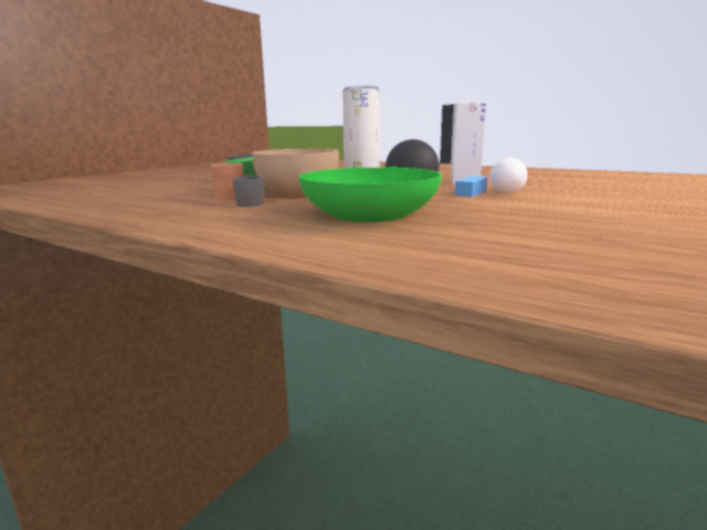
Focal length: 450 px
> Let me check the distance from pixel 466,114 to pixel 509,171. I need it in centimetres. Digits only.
12.8
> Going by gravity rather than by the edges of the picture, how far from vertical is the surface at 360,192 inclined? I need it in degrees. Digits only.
13
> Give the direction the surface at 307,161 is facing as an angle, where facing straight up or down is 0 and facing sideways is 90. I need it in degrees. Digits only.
87
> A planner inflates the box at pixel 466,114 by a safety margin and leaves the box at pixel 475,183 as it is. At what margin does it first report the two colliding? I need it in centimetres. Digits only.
5.1
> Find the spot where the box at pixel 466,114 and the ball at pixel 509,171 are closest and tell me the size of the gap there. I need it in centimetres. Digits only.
6.3
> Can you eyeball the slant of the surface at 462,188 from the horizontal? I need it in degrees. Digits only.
90
